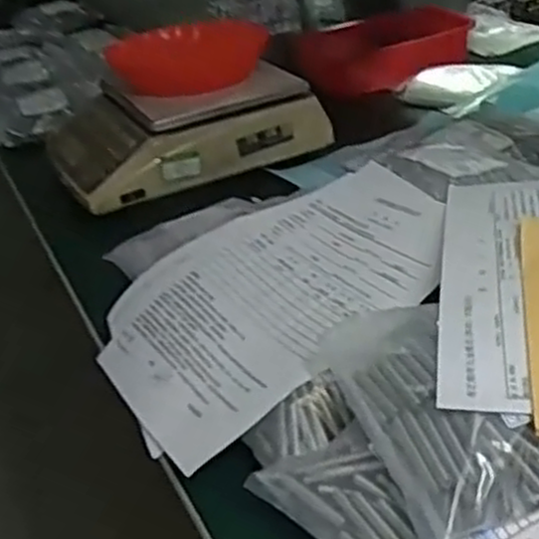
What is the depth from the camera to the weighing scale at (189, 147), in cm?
103.1
